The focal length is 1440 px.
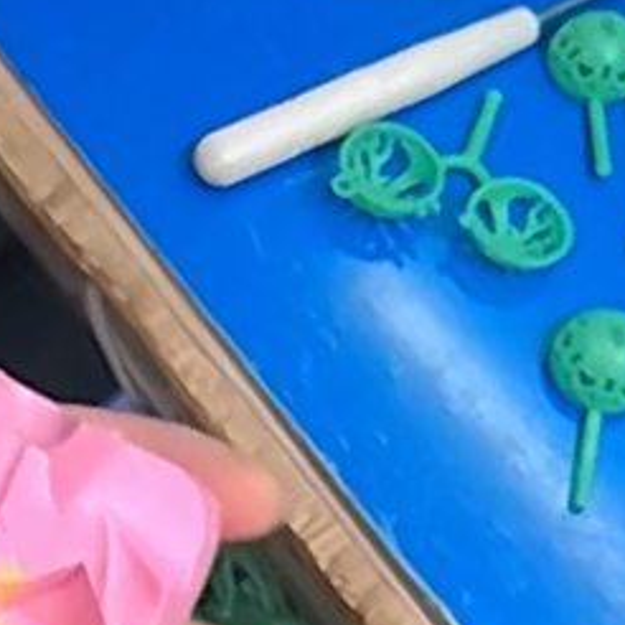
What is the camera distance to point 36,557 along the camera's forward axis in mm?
159

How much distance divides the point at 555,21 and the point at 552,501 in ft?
0.355

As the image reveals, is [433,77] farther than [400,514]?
Yes

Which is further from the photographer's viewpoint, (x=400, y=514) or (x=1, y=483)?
(x=400, y=514)

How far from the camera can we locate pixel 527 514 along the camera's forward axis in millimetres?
269

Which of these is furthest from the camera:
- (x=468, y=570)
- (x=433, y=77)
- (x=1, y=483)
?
(x=433, y=77)

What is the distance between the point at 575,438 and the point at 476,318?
0.098ft

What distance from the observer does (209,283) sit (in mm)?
283

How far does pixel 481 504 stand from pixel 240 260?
67 mm

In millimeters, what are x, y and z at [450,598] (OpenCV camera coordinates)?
(24, 51, 259)

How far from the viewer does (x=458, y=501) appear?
10.60 inches

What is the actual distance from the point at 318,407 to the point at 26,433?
116mm

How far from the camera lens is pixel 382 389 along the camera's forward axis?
277 mm

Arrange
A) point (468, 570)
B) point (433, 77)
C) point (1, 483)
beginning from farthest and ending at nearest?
point (433, 77) > point (468, 570) > point (1, 483)

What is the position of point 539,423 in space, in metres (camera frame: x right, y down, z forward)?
(0.043, 0.021, 0.277)

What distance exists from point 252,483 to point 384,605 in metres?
0.074

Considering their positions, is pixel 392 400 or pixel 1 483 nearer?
pixel 1 483

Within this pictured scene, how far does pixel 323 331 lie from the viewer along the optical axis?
0.926ft

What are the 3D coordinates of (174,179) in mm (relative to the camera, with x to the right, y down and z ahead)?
(-28, -27, 288)

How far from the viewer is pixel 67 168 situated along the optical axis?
29.3 cm

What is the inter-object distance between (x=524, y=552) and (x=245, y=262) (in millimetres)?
77

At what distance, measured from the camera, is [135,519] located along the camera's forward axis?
16.2 centimetres

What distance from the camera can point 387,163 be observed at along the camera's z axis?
11.65 inches
